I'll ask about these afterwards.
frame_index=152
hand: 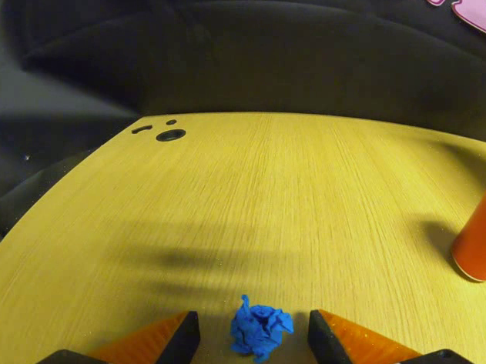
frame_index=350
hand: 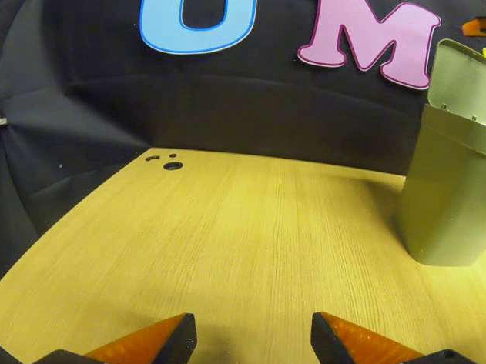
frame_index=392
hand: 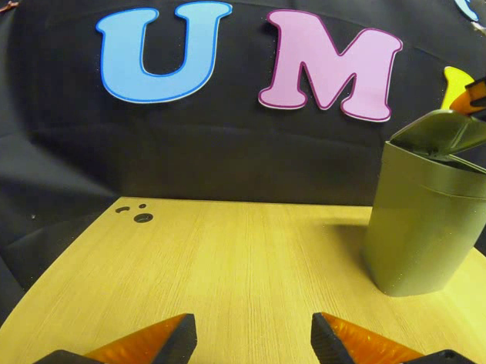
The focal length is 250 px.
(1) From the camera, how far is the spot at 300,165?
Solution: Around 651 millimeters.
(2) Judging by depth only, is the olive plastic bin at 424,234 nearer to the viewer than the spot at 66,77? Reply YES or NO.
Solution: YES.
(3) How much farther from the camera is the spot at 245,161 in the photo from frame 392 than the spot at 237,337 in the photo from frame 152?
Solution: 532 millimeters.
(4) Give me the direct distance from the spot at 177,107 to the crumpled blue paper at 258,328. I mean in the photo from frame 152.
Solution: Around 478 millimeters.
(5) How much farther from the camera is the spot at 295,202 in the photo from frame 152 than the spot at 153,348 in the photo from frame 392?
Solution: 148 millimeters.
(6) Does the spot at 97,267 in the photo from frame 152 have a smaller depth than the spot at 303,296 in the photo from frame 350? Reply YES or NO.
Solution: YES.
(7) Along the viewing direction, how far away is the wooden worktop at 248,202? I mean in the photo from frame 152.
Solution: Around 240 millimeters.
